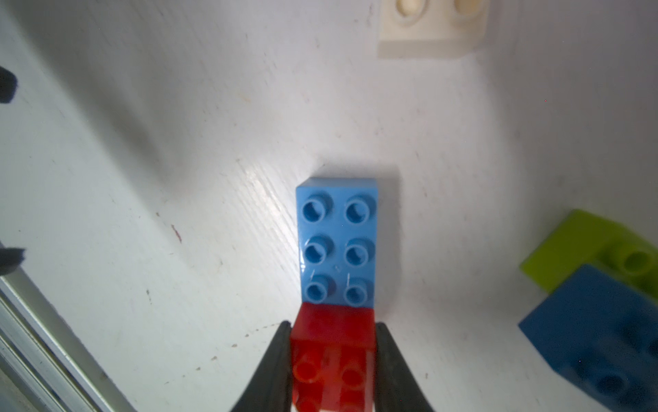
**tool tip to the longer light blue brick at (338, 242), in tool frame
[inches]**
Right 0.1 inches, up 1.6 inches, forward 0.2 inches.

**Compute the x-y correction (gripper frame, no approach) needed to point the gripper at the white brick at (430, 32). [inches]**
Right 1.2 inches, up 4.0 inches.

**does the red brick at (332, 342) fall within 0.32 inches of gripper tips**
No.

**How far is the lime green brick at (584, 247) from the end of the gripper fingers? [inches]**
3.7 inches.

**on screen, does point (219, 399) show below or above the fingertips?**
Below.

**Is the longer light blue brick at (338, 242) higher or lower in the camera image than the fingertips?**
Higher.

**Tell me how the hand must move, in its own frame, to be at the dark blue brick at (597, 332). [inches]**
Right 3.1 inches, up 1.1 inches, back 0.7 inches.

